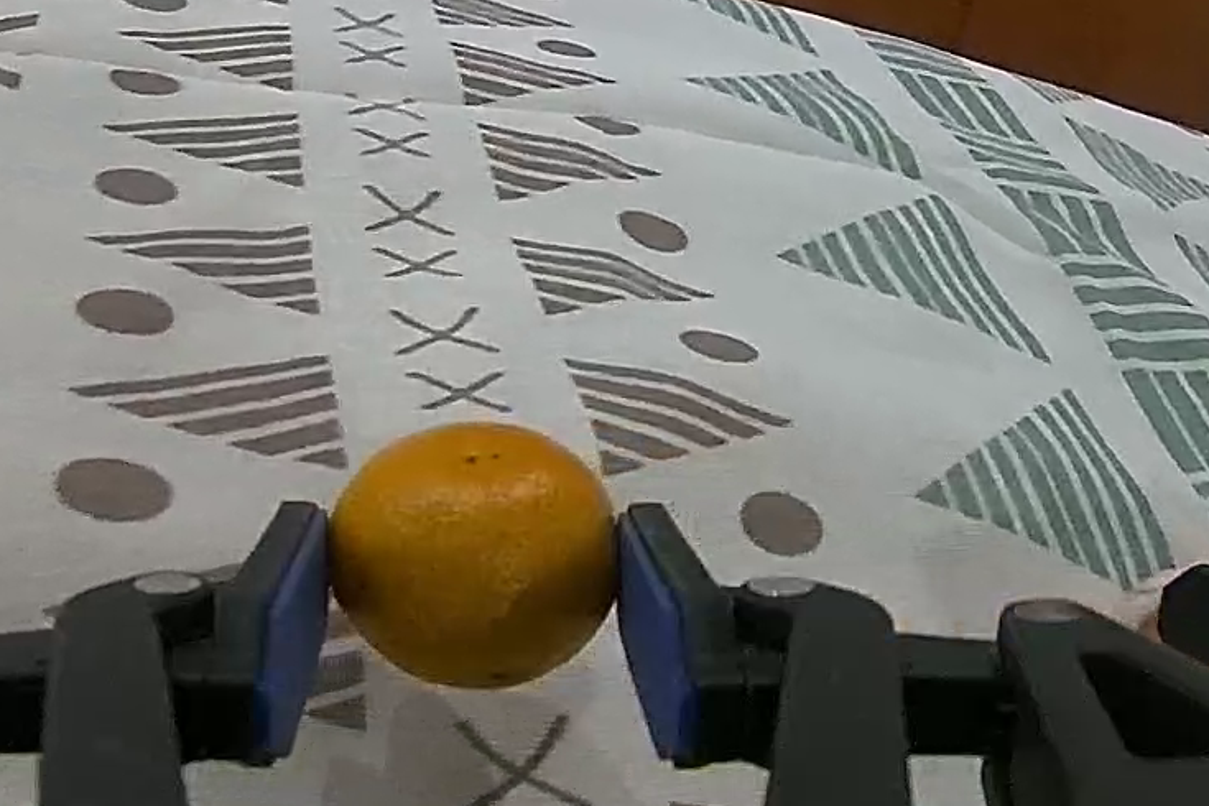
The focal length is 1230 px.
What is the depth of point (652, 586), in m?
0.120
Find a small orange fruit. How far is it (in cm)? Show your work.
Pixel: (467, 541)
Edges: (472, 423), (472, 686)
Size in the image = 686 - 423 = 263 px
Actual size ~ 3.2 cm
Depth = focal length * actual size / size in the image = 1230 * 3.2 / 263 = 15.0 cm
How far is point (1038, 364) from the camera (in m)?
0.298
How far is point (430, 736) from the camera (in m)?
0.175
